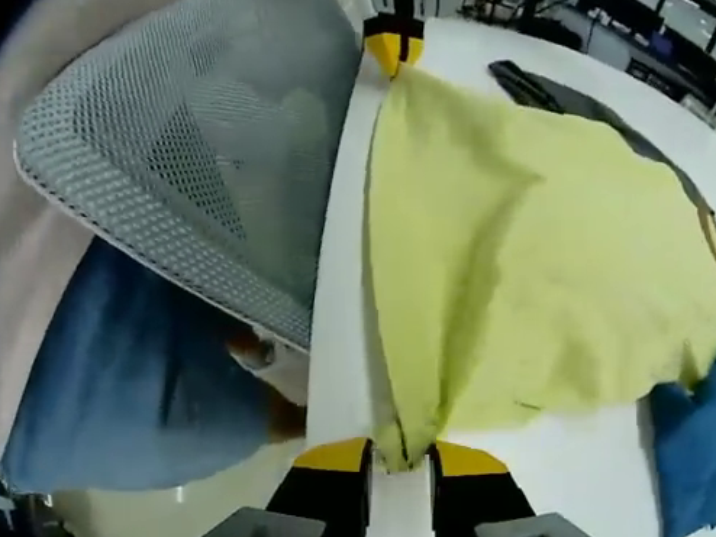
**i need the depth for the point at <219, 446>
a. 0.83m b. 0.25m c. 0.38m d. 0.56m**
b

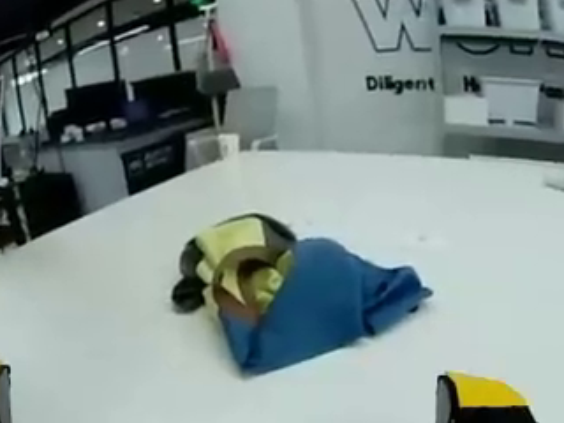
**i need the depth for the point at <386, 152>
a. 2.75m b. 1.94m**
a

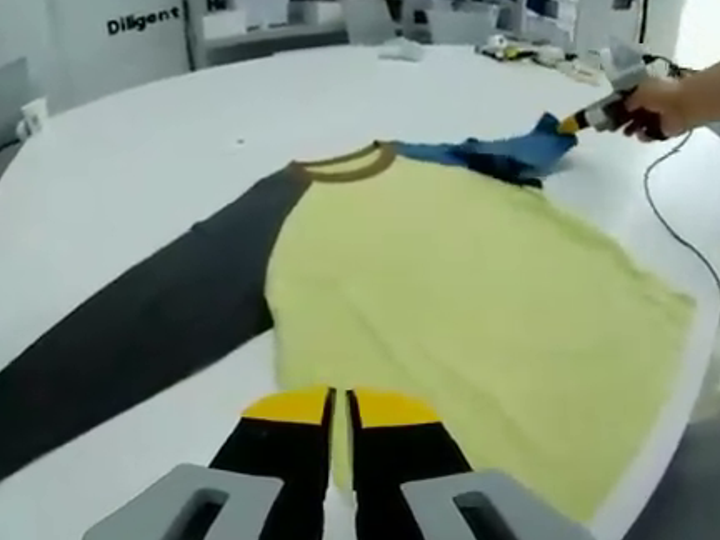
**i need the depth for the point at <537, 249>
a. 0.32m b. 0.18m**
a

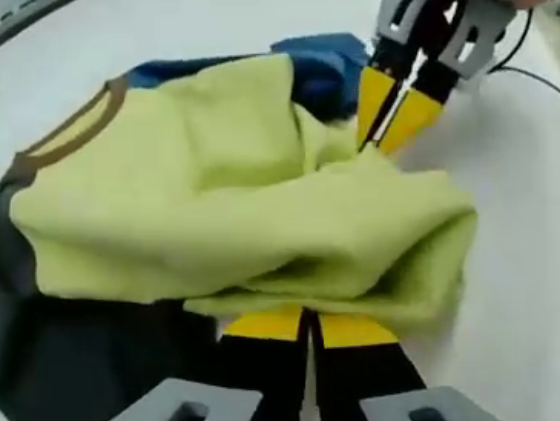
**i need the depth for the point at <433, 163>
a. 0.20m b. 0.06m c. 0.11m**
a

